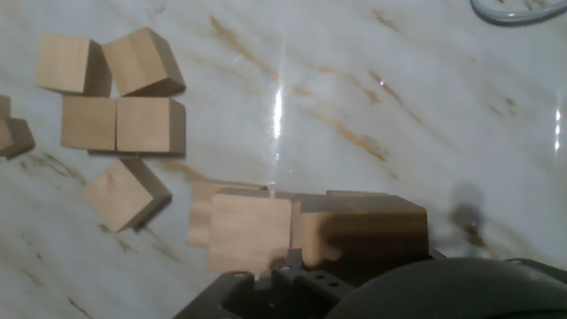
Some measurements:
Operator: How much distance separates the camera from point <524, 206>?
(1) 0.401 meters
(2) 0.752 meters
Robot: 1
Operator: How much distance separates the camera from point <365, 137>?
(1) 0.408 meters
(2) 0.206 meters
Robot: 1
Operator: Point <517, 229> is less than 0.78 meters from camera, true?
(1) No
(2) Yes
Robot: 2
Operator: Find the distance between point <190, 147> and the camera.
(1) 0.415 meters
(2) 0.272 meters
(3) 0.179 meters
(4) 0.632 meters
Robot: 1
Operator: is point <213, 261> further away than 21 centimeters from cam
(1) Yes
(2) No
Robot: 1
